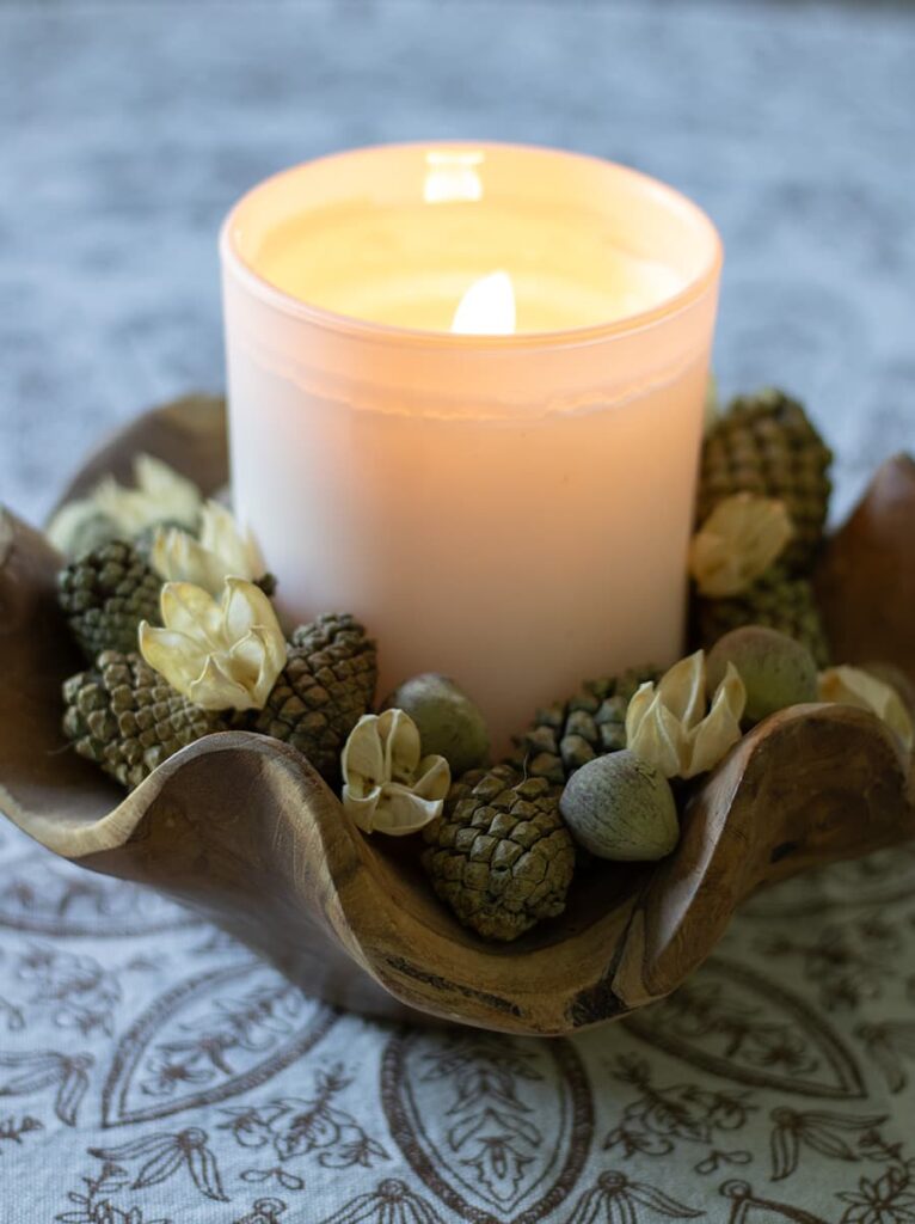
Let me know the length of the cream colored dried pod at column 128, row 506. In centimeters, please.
2.9 centimeters.
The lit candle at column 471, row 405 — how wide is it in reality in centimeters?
8.3 centimeters.
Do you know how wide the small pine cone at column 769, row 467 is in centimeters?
2.7 centimeters.
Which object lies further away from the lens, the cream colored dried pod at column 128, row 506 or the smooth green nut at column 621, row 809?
The cream colored dried pod.
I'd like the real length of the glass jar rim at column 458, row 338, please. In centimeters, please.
8.1 centimeters.
